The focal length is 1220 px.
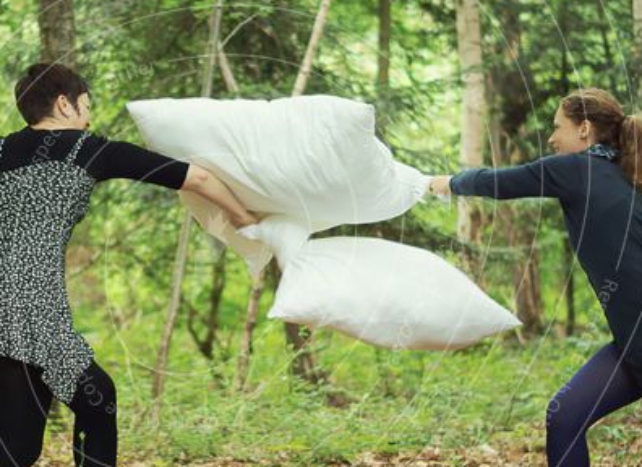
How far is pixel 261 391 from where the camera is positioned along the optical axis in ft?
20.1

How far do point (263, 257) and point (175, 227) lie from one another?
429cm

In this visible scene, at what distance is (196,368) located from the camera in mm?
7415

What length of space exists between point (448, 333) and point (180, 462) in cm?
214

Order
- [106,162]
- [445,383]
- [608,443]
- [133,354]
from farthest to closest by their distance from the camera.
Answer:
1. [133,354]
2. [445,383]
3. [608,443]
4. [106,162]

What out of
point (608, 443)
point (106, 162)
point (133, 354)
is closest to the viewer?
point (106, 162)

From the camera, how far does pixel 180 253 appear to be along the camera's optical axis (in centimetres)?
582

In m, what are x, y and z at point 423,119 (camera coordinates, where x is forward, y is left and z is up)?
(7.09, -0.58, 0.65)

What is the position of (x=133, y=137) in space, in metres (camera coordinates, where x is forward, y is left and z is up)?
(6.99, 1.07, 0.55)

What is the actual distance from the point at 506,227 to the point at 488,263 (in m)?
1.80

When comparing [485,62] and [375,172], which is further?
[485,62]

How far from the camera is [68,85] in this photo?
11.5 feet

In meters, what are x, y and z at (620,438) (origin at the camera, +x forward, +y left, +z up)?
(5.65, -1.35, -0.93)

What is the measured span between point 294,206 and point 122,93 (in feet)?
11.8

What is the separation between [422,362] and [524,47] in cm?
264

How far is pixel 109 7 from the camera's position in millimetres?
6869

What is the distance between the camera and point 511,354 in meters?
8.23

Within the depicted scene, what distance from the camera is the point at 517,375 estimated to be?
23.7ft

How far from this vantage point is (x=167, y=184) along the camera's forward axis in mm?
3583

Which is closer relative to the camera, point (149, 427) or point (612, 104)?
point (612, 104)

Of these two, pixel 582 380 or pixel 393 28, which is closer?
pixel 582 380

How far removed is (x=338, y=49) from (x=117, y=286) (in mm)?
4098

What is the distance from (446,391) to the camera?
6.75m
